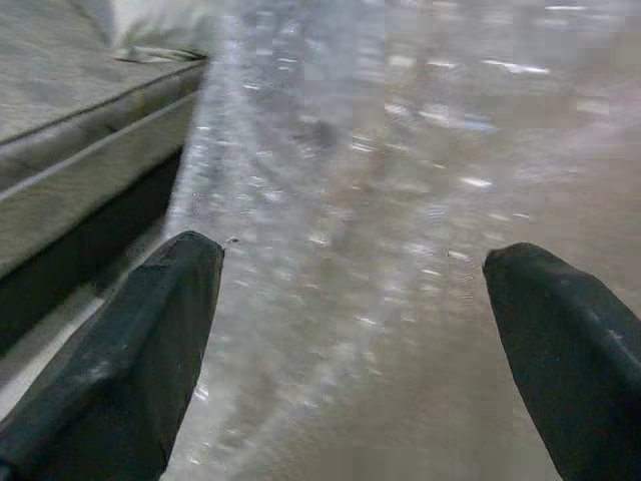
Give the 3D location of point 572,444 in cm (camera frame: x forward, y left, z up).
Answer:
(6.8, -4.2, -3.4)

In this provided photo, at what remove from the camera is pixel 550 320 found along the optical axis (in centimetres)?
7.4

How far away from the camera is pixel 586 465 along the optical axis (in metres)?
0.07

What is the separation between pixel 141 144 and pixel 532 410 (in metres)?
0.94

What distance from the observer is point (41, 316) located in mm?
837

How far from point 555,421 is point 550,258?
0.104 ft

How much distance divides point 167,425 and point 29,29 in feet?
3.67

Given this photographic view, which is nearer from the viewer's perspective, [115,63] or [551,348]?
[551,348]

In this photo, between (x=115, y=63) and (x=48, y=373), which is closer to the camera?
(x=48, y=373)

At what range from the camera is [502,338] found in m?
0.09

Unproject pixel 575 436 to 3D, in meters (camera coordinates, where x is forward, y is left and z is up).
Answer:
(0.067, -0.042, -0.033)

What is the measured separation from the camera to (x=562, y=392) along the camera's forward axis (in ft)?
0.23

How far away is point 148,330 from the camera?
62 mm

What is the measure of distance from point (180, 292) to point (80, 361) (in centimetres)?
1.9

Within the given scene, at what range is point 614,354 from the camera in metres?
0.06

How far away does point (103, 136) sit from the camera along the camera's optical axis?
79.4cm

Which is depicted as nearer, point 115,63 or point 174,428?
point 174,428

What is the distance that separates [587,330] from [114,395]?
71 millimetres

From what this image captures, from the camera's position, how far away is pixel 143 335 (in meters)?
0.06

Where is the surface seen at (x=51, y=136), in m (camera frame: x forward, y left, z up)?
(0.679, 0.448, 0.166)
